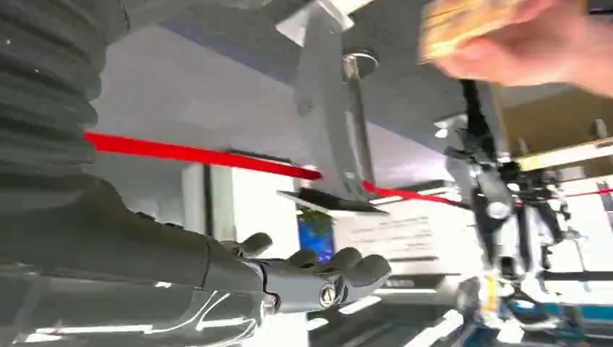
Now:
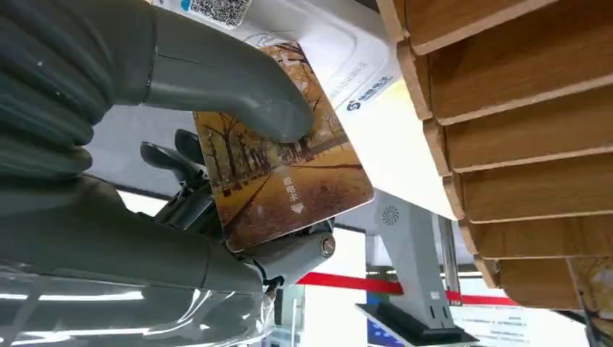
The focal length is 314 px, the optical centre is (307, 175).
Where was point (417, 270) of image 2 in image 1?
[332, 152]
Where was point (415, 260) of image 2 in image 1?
[329, 143]
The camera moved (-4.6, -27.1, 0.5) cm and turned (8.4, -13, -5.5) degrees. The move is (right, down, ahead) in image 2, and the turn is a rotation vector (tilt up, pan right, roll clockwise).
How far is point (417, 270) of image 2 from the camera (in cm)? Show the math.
Same point in image 1: (332, 152)
Lens distortion: small
Corrected for the turn = (332, 152) rotated by (-8.4, 13, 5.5) degrees = (406, 204)
Parallax in y = 204 - 270 = -66 px
Pixels from centre = 204 - 175 = 29 px
Depth = (focal length * move down - pixels from centre * move ahead) / parallax = (314 * (-27.1) - 29 * 0.5) / (-66) = (-8509.4 - 14.5) / (-66) = -8523.9 / (-66) = 129.2 cm
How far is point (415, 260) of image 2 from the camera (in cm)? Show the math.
Same point in image 1: (329, 143)
Lens distortion: small
Corrected for the turn = (329, 143) rotated by (-8.4, 13, 5.5) degrees = (404, 195)
Parallax in y = 195 - 260 = -65 px
Pixels from centre = 195 - 175 = 20 px
Depth = (focal length * move down - pixels from centre * move ahead) / parallax = (314 * (-27.1) - 20 * 0.5) / (-65) = (-8509.4 - 10) / (-65) = -8519.4 / (-65) = 131.1 cm
